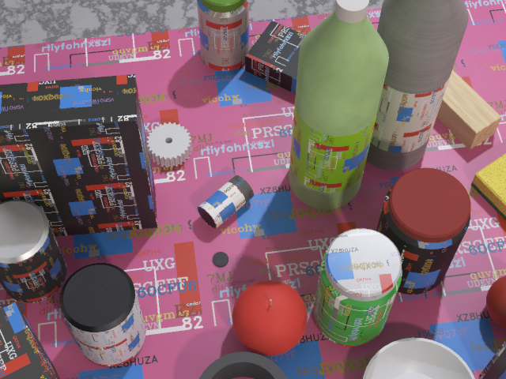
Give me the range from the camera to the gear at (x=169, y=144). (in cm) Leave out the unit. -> 103.0
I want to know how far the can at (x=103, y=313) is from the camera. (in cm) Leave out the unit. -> 82.0
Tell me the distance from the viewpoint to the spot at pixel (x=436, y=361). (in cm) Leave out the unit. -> 89.6
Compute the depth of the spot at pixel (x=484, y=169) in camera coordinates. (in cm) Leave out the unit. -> 100.7
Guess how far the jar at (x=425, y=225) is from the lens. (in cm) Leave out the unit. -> 84.0
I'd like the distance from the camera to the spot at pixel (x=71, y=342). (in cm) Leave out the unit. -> 92.1
